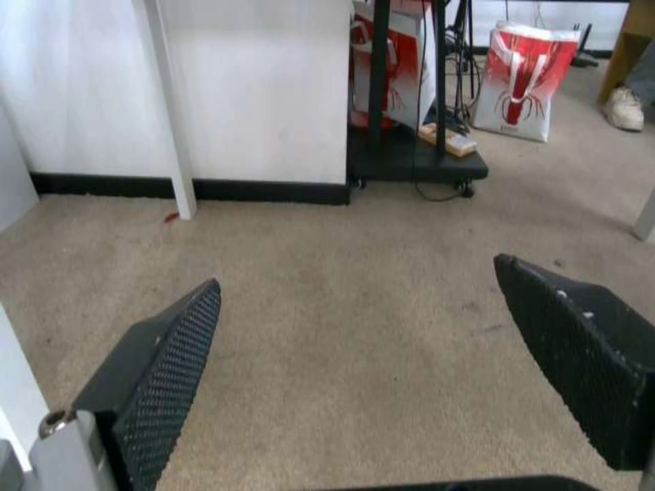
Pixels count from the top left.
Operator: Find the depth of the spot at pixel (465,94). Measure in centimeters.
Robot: I'd estimate 177 centimeters.
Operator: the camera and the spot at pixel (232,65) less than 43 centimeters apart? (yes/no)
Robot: no
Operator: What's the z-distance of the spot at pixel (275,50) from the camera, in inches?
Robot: The depth is 31 inches.
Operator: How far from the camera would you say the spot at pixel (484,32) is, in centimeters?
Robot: About 258 centimeters from the camera.
